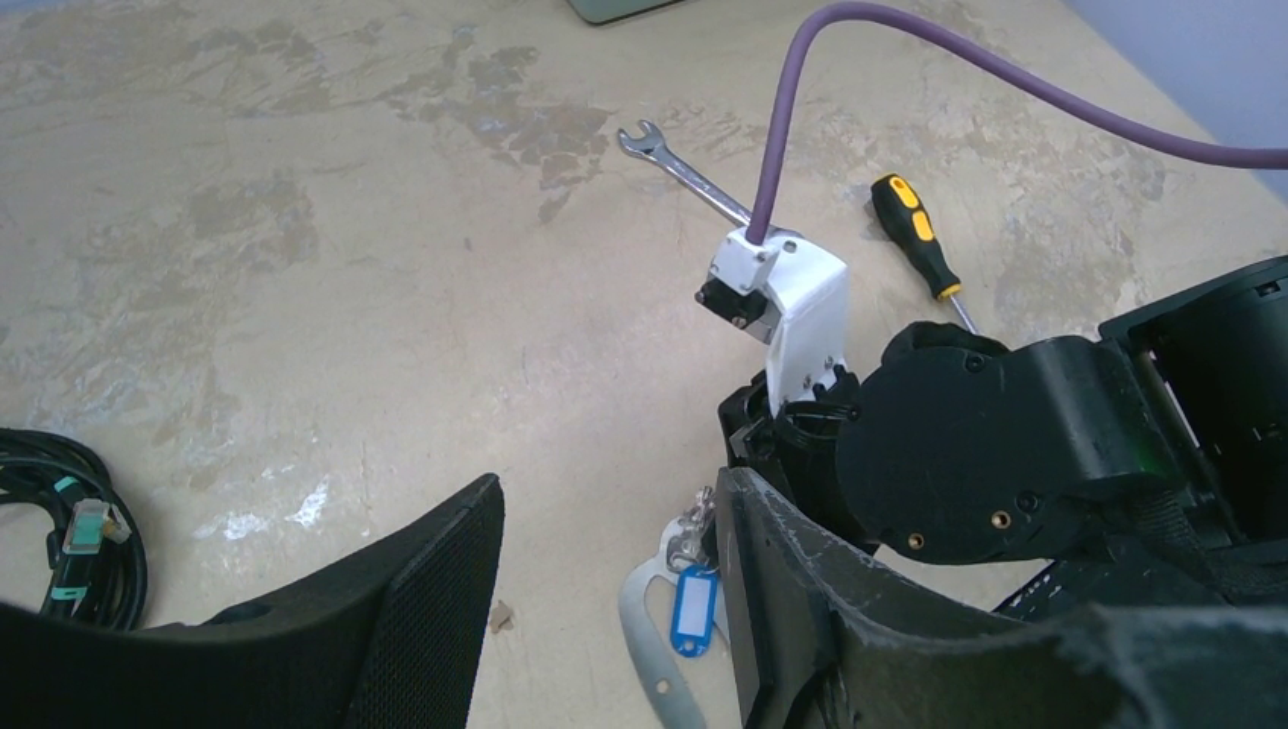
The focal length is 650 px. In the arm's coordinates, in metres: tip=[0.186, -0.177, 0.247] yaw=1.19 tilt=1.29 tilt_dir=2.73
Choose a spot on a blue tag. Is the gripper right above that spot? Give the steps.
Blue tag: at (694, 591)
Spot straight below the gripper: (595, 600)
Error right in the image ≈ 0.054 m
Error up in the image ≈ 0.004 m
Image right, in the arm's axes = (cos(yaw), sin(yaw)) = (cos(1.19), sin(1.19)) = (0.372, 0.928)
Image up, in the arm's axes = (-sin(yaw), cos(yaw)) = (-0.928, 0.372)
Move = error right × image right + error up × image up = 0.054 × (0.372, 0.928) + 0.004 × (-0.928, 0.372) = (0.016, 0.052) m
New position = tip + move = (0.186, -0.177) + (0.016, 0.052) = (0.202, -0.125) m
Length of the move = √(0.016² + 0.052²) = 0.054 m
Lined up (within 0.02 m)? 0.054 ≥ 0.02, so no
